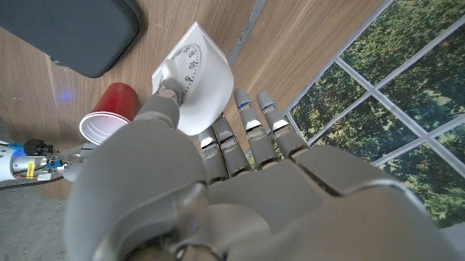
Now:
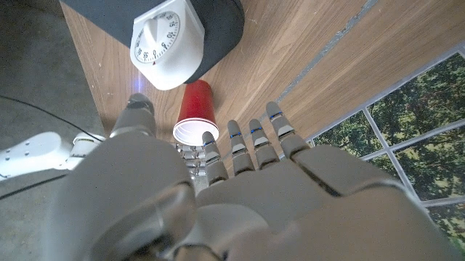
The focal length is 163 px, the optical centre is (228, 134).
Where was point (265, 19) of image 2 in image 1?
[169, 24]
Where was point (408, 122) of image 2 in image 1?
[315, 118]
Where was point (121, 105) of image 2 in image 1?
[34, 111]
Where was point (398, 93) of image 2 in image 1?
[306, 96]
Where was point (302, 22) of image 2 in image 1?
[203, 29]
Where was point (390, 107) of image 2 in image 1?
[303, 108]
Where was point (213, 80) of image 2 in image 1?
[136, 84]
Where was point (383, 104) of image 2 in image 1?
[299, 106]
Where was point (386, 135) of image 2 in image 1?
[303, 132]
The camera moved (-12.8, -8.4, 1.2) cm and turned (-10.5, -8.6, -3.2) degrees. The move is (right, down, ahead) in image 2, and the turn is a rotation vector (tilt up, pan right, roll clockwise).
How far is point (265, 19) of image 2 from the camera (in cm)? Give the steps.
Match in image 1: (169, 24)
Lens distortion: small, but non-square pixels can throw off triangulation
Estimated depth ≈ 29.6 cm
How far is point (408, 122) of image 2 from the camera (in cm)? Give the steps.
Match in image 1: (315, 118)
Lens distortion: small
With the camera's turn undone = (315, 118) rotated by (10.5, 8.6, 3.2) degrees = (355, 90)
Parallax in x = 355 - 408 = -53 px
Pixels from centre = 355 - 228 = 127 px
Depth = (focal length * move right - pixels from centre * move ahead) / parallax = (163 * (-12.8) - 127 * 1.2) / (-53) = (-2086.4 - 152.4) / (-53) = -2238.8 / (-53) = 42.2 cm
